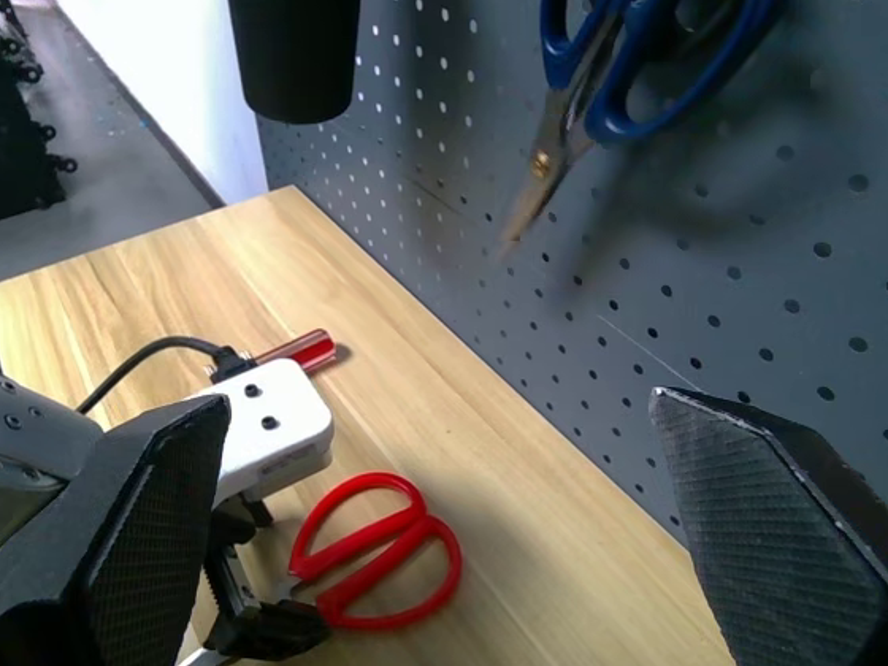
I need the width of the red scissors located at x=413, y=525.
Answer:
Roughly 88 mm.
